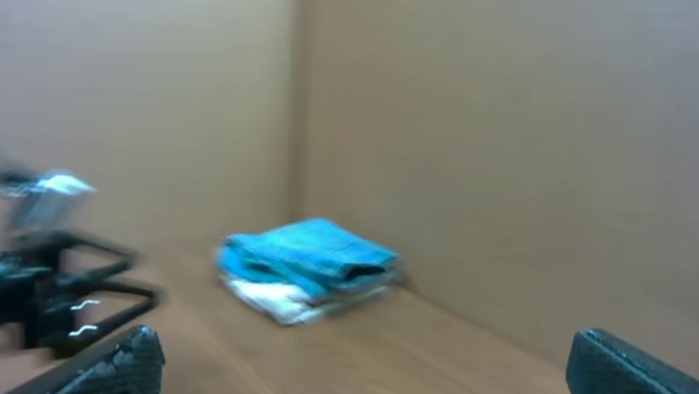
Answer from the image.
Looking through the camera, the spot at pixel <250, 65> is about 104.5 centimeters away.
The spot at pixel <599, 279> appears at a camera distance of 59.1 centimeters.
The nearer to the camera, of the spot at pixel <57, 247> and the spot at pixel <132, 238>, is the spot at pixel <57, 247>.
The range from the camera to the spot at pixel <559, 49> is 60.4 centimeters.
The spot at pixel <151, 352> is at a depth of 9.4 centimeters.
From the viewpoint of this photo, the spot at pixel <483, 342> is 70.2 centimeters away.
